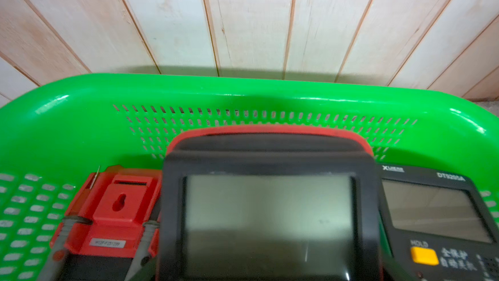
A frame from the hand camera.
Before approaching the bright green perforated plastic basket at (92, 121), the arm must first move 13.6 centimeters to the left and 3.5 centimeters up.
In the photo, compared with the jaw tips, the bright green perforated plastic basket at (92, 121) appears higher.
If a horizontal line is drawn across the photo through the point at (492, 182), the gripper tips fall below it.
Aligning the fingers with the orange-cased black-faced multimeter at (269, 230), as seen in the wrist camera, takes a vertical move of 3.6 centimeters up.
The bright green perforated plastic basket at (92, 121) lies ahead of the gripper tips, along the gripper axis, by 7.5 centimeters.
